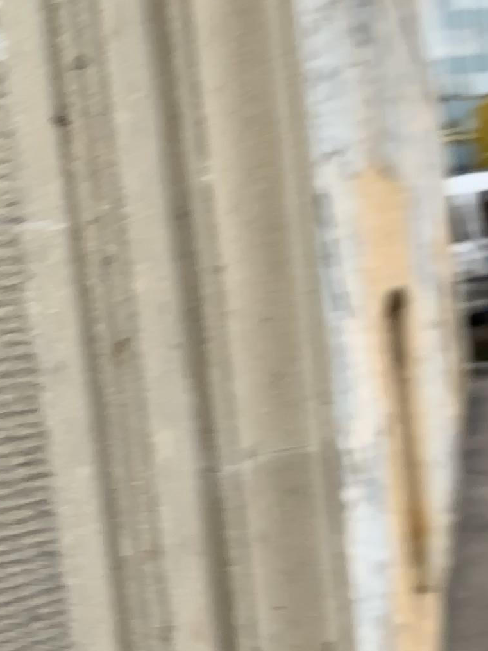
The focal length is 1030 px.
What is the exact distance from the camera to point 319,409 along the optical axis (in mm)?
533

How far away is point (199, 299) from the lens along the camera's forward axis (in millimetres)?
500

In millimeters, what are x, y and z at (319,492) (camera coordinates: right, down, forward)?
(39, 86, 532)

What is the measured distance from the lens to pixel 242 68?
20.5 inches

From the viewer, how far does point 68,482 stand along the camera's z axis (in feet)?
1.29

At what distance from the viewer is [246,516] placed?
0.52 meters

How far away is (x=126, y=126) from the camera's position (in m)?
0.44

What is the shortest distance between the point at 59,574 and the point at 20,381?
7cm

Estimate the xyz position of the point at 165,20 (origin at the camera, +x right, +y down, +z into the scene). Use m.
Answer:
(-0.04, -0.14, 0.48)

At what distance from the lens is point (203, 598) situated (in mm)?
482

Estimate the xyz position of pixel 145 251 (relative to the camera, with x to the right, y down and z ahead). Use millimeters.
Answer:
(-43, -32, 453)

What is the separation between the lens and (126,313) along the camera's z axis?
0.44 meters

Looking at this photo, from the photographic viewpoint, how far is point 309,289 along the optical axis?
52 cm
